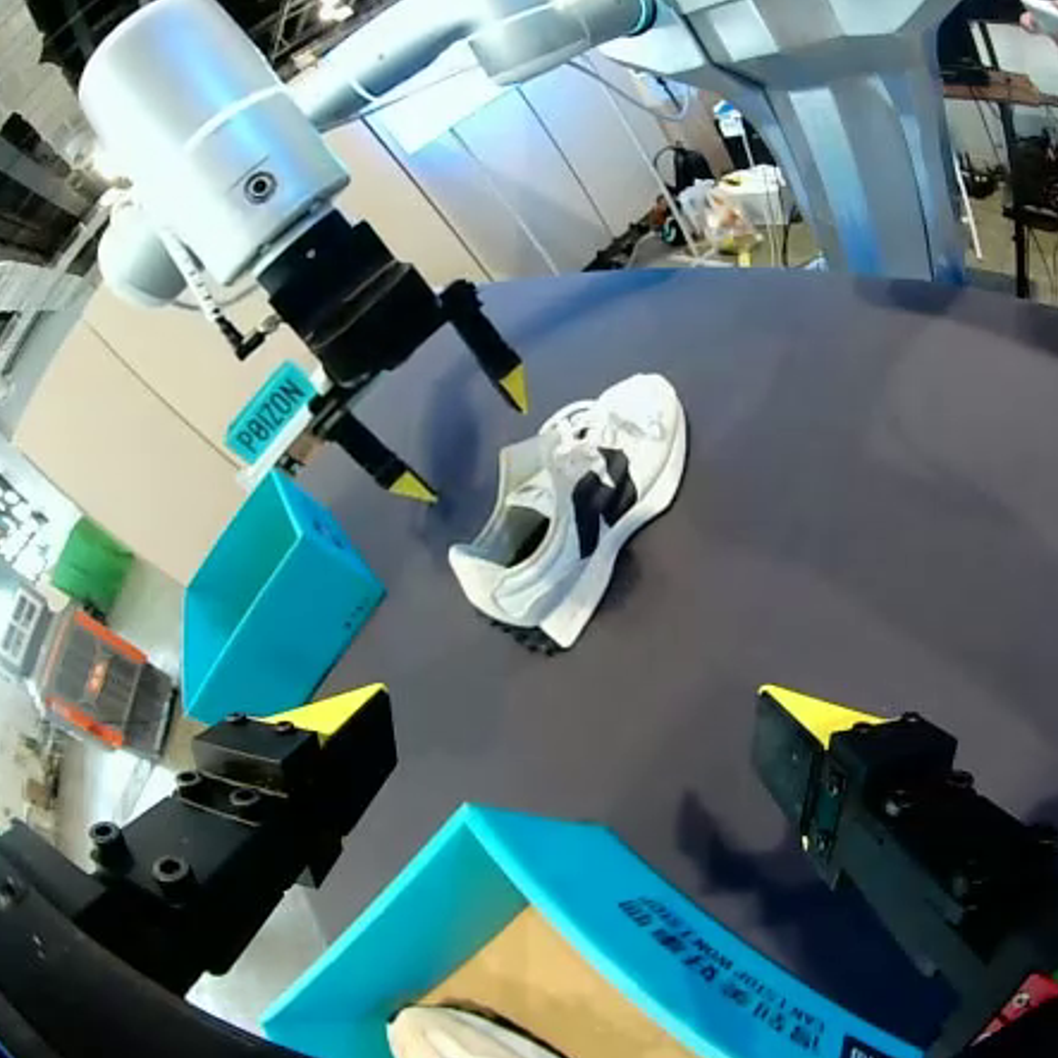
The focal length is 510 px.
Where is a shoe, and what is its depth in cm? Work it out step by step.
Location: (605, 466)
Edge pixels: (506, 449), (631, 536)
Size in the image = √((631 − 506)² + (536 − 449)²) = 152 px
Actual size ≈ 13.2 cm
Distance = focal length × actual size ÷ size in the image = 510 × 13.2 ÷ 152 = 44.3 cm
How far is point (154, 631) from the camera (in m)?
2.659
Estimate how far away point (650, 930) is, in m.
0.182
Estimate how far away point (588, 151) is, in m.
2.348
